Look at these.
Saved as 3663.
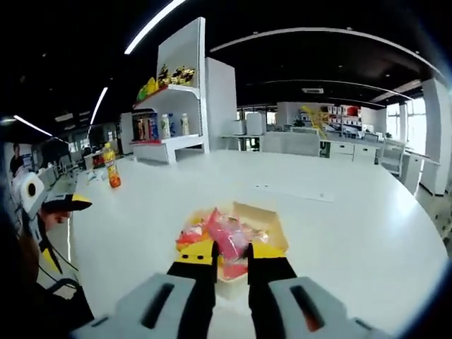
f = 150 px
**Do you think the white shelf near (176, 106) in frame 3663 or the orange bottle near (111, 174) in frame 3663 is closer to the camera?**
the orange bottle

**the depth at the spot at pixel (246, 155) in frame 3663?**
1022 millimetres

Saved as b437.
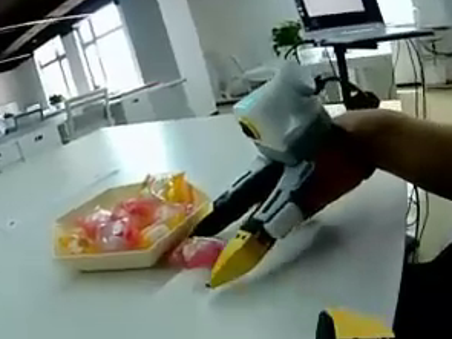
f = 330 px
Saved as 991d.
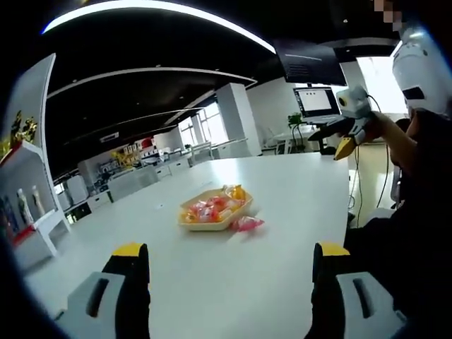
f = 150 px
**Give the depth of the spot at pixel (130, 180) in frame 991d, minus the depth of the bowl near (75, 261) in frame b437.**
668 millimetres

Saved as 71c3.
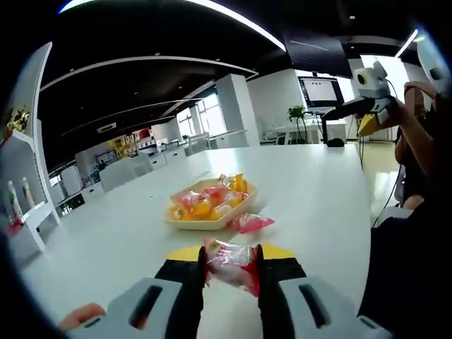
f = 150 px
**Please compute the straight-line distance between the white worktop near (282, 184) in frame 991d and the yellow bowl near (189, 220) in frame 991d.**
310 millimetres

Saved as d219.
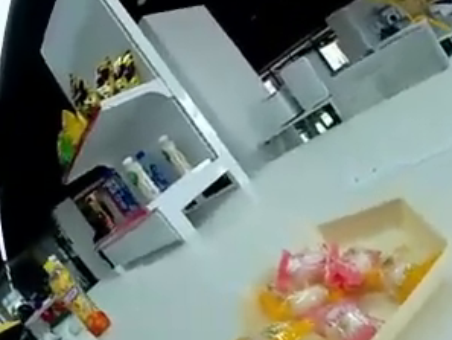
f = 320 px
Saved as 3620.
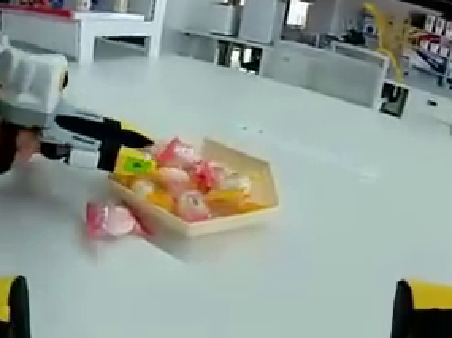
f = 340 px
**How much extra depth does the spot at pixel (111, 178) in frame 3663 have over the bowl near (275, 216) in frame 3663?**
243 millimetres

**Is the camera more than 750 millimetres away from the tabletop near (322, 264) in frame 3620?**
no

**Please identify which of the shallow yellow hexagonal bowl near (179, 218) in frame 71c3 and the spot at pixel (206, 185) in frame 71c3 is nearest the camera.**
the shallow yellow hexagonal bowl near (179, 218) in frame 71c3

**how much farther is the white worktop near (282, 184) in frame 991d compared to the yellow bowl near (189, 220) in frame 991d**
135 millimetres

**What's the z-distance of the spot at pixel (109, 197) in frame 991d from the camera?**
1604 millimetres

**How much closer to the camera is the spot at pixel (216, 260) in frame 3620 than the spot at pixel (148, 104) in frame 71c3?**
3948 millimetres

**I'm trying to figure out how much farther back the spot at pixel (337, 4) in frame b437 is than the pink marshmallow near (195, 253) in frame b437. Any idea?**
628 millimetres

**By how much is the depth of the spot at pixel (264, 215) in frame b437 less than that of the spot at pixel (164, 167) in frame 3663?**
594 millimetres

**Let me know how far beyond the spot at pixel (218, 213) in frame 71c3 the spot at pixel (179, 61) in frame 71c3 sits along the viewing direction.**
2275 millimetres

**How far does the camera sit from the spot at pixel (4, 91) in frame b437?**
4763 millimetres

